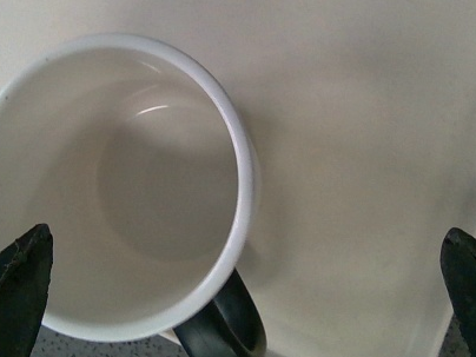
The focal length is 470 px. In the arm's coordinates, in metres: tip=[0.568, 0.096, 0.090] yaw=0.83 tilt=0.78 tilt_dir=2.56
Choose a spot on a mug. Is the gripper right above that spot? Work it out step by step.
Mug: at (116, 144)
Spot straight below the gripper: (266, 247)
Error right in the picture ~ -0.074 m
Error up in the picture ~ 0.050 m
Picture right, in the arm's axes = (cos(yaw), sin(yaw)) = (cos(0.83), sin(0.83)) = (0.675, 0.738)
Picture up, in the arm's axes = (-sin(yaw), cos(yaw)) = (-0.738, 0.675)
Move = error right * picture right + error up * picture up = -0.074 * (0.675, 0.738) + 0.050 * (-0.738, 0.675) = (-0.087, -0.021) m
Target = tip + move = (0.568, 0.096) + (-0.087, -0.021) = (0.481, 0.075) m
Length of the move = sqrt((-0.087)**2 + (-0.021)**2) = 0.089 m
Lined up (within 0.02 m)? 0.089 >= 0.02, so no
